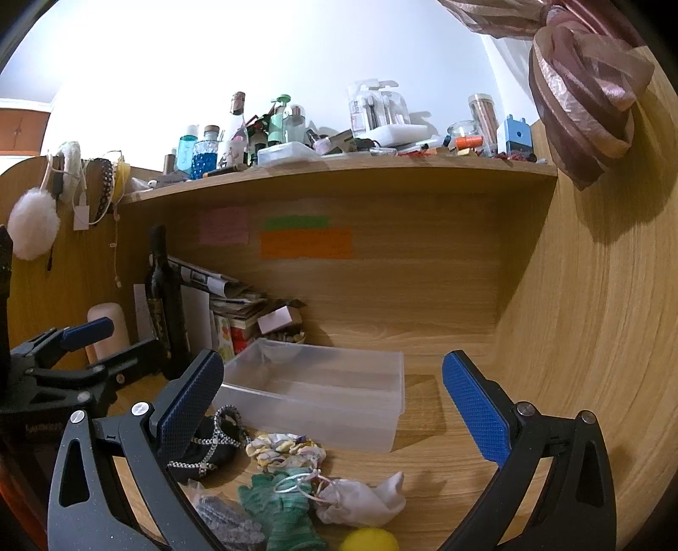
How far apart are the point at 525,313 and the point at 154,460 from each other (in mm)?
485

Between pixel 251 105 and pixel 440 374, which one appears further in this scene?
pixel 251 105

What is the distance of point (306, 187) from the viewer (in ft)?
1.36

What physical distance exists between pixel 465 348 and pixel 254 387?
44.2 cm

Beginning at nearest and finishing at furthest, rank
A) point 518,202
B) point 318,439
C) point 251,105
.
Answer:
point 318,439, point 518,202, point 251,105

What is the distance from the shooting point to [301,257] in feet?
1.82

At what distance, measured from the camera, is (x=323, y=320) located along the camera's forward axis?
0.57 meters

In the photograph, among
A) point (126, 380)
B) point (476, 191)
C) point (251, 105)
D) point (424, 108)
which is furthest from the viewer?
point (251, 105)

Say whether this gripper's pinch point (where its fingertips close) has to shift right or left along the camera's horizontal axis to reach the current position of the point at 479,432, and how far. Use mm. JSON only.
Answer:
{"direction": "right", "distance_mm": 51}

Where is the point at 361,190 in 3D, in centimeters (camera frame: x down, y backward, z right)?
(-16.4, -45.7, 5.4)

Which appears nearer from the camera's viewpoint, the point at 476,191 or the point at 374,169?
the point at 374,169

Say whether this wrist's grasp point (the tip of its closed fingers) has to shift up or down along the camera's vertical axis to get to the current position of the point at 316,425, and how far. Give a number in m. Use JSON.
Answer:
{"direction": "down", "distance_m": 0.141}

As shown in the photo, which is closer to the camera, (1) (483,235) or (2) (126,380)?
(2) (126,380)

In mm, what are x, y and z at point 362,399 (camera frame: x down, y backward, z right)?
(192, -393, 51)

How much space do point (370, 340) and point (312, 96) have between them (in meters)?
0.58

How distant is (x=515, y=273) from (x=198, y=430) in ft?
1.85

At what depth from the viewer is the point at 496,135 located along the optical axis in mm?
351

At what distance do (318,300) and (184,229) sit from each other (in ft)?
1.32

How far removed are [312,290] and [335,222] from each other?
0.504 feet

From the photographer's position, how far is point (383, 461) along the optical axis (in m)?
0.26

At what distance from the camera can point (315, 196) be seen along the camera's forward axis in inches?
20.26

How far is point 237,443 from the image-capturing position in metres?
0.26

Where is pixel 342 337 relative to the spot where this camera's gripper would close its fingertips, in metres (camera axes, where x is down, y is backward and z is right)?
(0.087, -0.436, 0.022)

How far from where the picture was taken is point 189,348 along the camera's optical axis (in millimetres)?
443

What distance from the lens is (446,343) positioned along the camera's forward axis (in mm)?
518

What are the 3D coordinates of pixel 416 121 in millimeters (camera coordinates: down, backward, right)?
(-342, -466, 183)

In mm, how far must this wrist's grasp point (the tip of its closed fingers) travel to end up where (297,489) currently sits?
157
